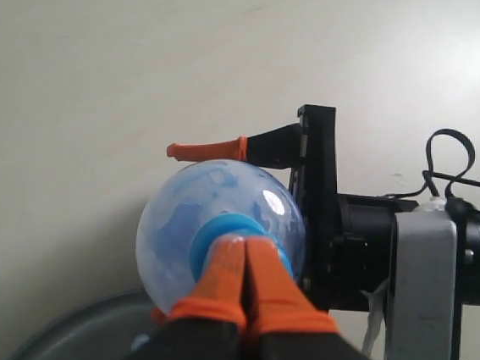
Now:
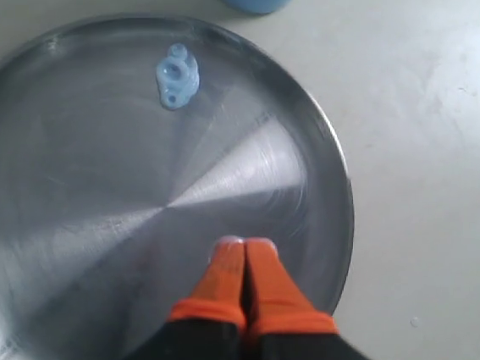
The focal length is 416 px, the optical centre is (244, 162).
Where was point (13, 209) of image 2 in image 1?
out of view
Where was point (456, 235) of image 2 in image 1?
out of view
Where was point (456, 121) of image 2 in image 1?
hidden
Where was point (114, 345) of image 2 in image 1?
out of view
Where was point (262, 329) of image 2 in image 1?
on the gripper
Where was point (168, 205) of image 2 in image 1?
out of view
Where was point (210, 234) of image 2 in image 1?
out of view
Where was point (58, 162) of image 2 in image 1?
out of view
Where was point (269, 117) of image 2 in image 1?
hidden
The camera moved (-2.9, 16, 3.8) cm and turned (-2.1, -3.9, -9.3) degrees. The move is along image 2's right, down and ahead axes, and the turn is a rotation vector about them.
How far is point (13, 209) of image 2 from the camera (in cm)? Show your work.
Same point in image 1: out of view, so can't triangulate
Depth by eye ≈ 24.8 cm
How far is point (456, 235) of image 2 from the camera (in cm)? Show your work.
Same point in image 1: out of view, so can't triangulate
Depth by eye ≈ 33.4 cm
